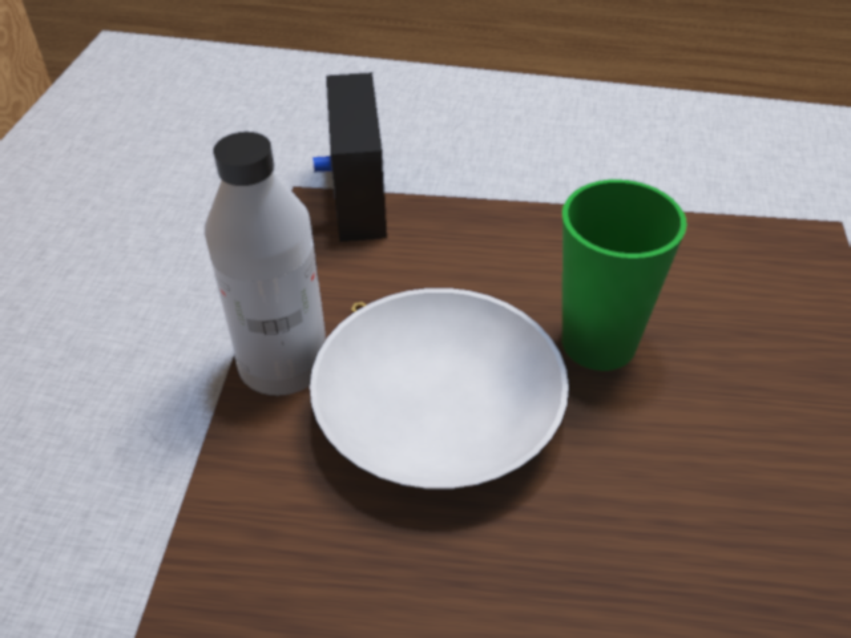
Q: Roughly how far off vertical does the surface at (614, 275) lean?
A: 6°
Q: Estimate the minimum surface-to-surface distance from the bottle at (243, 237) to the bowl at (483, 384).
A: 0.5 centimeters
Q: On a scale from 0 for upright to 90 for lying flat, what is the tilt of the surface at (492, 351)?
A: 58°
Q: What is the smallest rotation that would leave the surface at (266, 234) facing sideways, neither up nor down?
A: 26°
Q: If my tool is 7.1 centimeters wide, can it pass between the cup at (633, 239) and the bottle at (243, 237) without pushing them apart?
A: yes
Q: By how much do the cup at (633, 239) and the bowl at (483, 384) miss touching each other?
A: 1.7 centimeters
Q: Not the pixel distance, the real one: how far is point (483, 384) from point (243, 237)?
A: 17.9 centimeters
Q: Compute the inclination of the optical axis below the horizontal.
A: 46°
